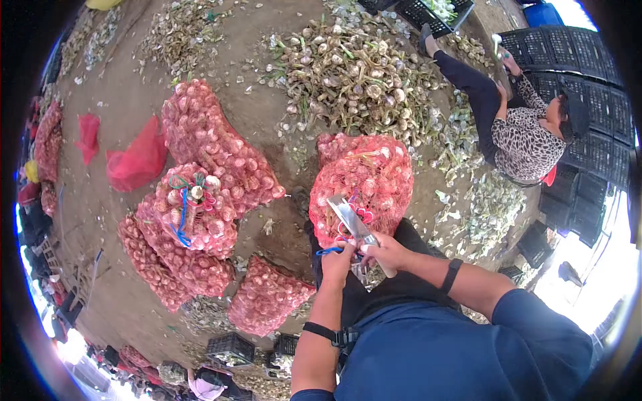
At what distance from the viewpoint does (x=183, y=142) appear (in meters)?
0.701

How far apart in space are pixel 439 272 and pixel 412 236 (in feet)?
1.114

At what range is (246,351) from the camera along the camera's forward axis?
132.7 cm

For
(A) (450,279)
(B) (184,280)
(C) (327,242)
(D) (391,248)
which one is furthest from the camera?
(B) (184,280)

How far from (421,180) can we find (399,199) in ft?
2.253

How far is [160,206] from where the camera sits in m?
0.536

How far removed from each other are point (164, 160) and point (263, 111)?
63.4cm

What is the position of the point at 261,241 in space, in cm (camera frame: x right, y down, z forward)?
(-41.4, 26.5, 116.2)

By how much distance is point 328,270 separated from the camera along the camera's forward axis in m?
0.446

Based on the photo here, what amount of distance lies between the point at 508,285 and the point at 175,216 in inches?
36.22

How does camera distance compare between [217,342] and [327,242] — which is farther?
[217,342]

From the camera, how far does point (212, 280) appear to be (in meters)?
0.827

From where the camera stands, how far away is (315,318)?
14.79 inches

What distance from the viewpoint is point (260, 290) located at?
1028 mm

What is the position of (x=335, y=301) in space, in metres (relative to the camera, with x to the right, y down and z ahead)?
(0.010, 0.225, 0.407)

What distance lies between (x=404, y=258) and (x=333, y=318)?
202 millimetres

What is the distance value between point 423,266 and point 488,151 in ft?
3.030

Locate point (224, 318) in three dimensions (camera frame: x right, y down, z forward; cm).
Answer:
(-84.9, 96.8, 128.4)

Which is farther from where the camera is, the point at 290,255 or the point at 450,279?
the point at 290,255

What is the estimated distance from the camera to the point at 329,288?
0.416 metres

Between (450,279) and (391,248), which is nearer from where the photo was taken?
(450,279)

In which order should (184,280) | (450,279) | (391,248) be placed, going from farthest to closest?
1. (184,280)
2. (391,248)
3. (450,279)

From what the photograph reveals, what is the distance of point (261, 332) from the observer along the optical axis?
117.8 cm
